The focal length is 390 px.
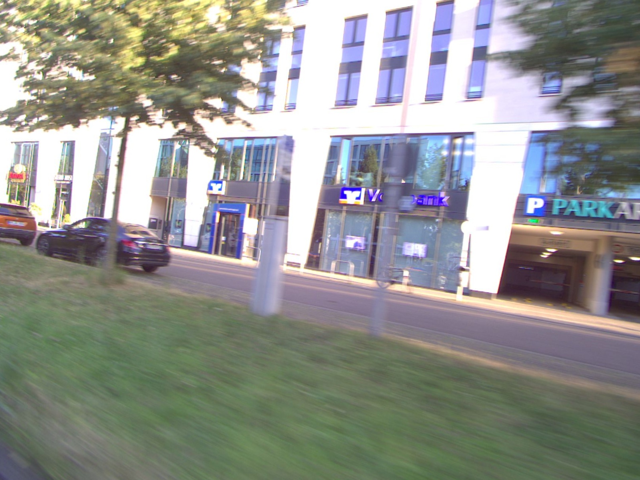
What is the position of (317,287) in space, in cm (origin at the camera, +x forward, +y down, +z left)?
(1388, 162, 9)

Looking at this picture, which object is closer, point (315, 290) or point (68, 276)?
point (68, 276)

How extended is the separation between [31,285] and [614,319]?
61.2 feet

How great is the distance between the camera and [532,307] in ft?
51.3

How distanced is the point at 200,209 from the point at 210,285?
14.2 m

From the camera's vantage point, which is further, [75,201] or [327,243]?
[75,201]

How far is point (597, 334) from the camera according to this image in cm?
1086

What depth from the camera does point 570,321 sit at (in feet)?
41.9

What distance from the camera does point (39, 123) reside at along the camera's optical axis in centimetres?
647

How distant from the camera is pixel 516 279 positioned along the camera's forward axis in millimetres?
46200

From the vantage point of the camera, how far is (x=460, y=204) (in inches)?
691

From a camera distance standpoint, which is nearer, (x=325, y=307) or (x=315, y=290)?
(x=325, y=307)

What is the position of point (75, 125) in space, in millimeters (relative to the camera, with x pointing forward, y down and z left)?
(6686, -1860, 4120)

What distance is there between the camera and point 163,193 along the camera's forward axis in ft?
86.7

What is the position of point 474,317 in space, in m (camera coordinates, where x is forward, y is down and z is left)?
(11.20, 2.13, -4.38)

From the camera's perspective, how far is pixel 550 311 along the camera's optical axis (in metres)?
14.8

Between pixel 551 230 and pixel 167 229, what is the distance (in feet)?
71.5

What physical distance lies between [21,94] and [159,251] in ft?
20.6

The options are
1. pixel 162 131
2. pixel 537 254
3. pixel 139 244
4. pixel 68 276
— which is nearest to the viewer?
pixel 162 131

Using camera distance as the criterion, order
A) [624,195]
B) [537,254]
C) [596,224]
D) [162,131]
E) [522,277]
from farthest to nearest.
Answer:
[522,277]
[537,254]
[596,224]
[162,131]
[624,195]

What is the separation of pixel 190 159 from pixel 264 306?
20866 mm

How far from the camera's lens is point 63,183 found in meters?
31.8

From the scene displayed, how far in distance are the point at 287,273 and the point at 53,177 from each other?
86.0 feet
